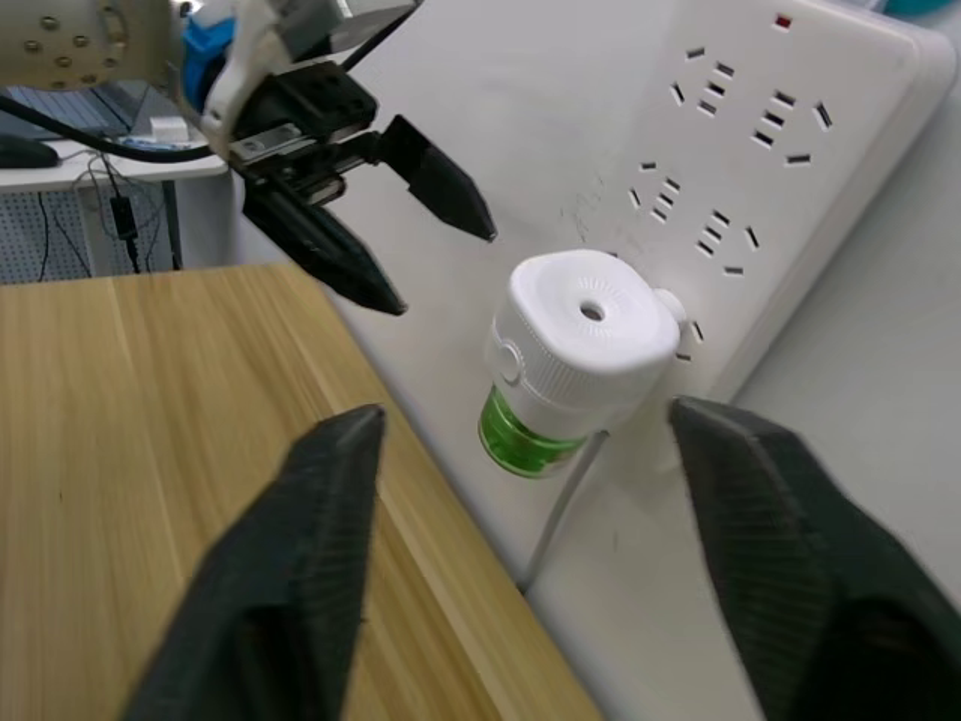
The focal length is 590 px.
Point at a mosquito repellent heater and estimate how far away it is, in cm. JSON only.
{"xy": [581, 341], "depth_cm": 18.5}
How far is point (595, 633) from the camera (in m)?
0.344
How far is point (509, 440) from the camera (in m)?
0.219
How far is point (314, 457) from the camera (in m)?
0.081
